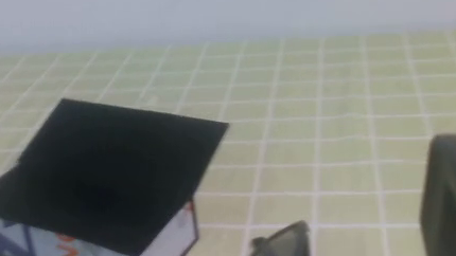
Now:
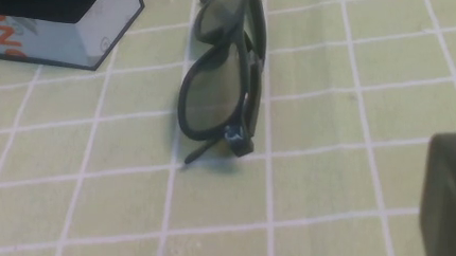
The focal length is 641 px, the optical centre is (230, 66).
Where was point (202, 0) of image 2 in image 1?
[253, 241]
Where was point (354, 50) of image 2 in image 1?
out of view
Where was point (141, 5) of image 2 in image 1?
[196, 237]
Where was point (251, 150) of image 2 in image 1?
out of view
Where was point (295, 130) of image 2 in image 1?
out of view
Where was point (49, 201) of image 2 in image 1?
out of view
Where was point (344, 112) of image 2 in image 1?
out of view
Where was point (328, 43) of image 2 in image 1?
out of view
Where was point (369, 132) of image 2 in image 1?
out of view
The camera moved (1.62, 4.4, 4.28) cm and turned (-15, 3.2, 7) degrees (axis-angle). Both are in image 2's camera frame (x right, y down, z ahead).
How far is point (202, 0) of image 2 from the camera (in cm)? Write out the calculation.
In image 1: (253, 241)
Lens distortion: small
Corrected for the turn = (253, 241) rotated by (15, -3.2, -7) degrees = (227, 68)
Shift in y = 68 − 0 = 68 px
Pixels from centre = 68 − 66 = 2 px
Depth = (focal length × move down − pixels from centre × move ahead) / shift = (641 × 4.4 − 2 × 4.28) / 68 = (2820.4 − 8.56) / 68 = 2811.84 / 68 = 41.4 cm
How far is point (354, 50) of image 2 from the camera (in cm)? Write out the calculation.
In image 1: out of view, so can't triangulate
Depth by eye ≈ 35.5 cm
